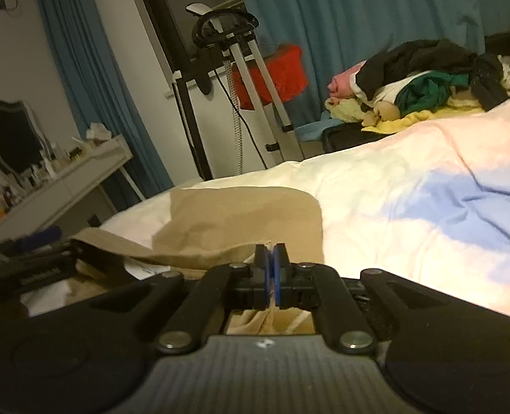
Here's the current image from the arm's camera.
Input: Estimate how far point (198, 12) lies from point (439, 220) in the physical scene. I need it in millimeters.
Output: 1008 millimeters.
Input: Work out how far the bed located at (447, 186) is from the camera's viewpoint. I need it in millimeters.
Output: 355 millimeters.
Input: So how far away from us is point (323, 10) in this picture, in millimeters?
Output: 1196 millimeters.
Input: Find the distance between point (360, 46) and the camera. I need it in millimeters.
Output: 1259 millimeters.
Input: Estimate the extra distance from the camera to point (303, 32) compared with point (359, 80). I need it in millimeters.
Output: 249 millimeters.
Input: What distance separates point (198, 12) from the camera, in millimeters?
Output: 917 millimeters.
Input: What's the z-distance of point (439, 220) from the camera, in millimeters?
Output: 321 millimeters.
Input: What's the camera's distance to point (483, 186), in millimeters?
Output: 326 millimeters.
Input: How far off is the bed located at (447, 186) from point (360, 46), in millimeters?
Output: 1184 millimeters.
